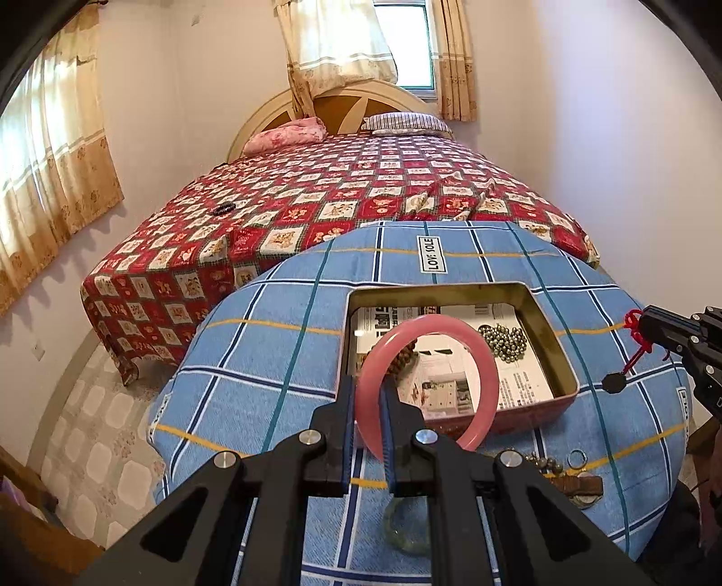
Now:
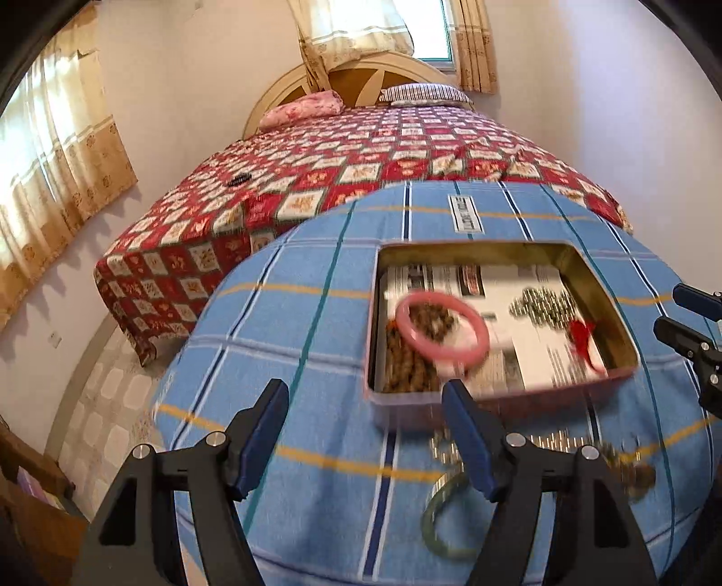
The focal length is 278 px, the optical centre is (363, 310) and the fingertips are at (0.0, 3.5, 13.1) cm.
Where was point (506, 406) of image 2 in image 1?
[454, 427]
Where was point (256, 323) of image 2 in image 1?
[242, 355]
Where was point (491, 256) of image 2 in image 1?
[450, 296]
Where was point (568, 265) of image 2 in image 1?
[522, 302]
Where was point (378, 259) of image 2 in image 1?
[349, 301]
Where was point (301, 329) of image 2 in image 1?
[282, 361]
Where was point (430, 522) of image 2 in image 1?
[391, 521]
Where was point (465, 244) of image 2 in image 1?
[427, 287]
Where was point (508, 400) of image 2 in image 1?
[452, 423]
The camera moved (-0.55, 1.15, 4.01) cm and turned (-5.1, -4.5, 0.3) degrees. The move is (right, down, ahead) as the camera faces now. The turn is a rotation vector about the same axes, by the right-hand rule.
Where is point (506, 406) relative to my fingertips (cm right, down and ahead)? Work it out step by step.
Same point in image 1: (454, 427)
Lens distortion: too large to triangulate
Depth by eye ~ 14.3 cm
Right of the camera ~ 8.5 cm
Down from the camera ~ 5.8 cm
From the fingertips = (right, down, depth) - fingertips = (8.5, 5.8, 14.3) - (0.0, 3.5, 13.1) = (8.5, 2.3, 1.2) cm
If I closed now, would that point be between the fingertips? no
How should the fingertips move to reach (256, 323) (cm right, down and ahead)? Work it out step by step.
Same point in image 1: (242, 355)
Lens distortion: too large to triangulate
Depth by eye ~ 25.0 cm
Right of the camera ~ -10.2 cm
Down from the camera ~ 1.3 cm
From the fingertips = (right, down, depth) - fingertips = (-10.2, 1.3, 25.0) - (0.0, 3.5, 13.1) = (-10.2, -2.2, 11.9) cm
If I closed now, would that point be between the fingertips? no
